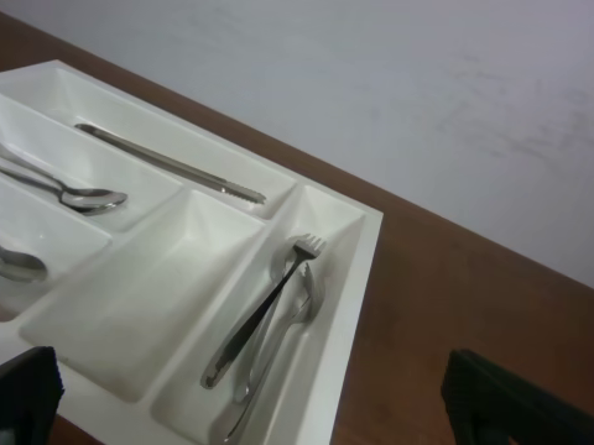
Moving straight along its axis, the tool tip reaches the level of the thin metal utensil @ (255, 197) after 35.5 cm.
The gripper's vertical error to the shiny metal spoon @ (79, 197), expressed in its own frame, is 6.1 cm down.
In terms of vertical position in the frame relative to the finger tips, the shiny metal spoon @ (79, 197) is further up.
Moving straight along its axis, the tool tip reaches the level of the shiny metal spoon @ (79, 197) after 26.9 cm.
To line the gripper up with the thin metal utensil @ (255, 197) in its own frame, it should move 0.6 cm to the right and 9.4 cm down.
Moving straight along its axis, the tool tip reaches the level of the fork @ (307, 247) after 27.2 cm.
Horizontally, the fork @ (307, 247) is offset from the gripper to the right.
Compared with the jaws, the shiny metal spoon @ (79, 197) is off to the left.
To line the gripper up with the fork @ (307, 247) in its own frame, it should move 5.6 cm to the right and 11.4 cm down.
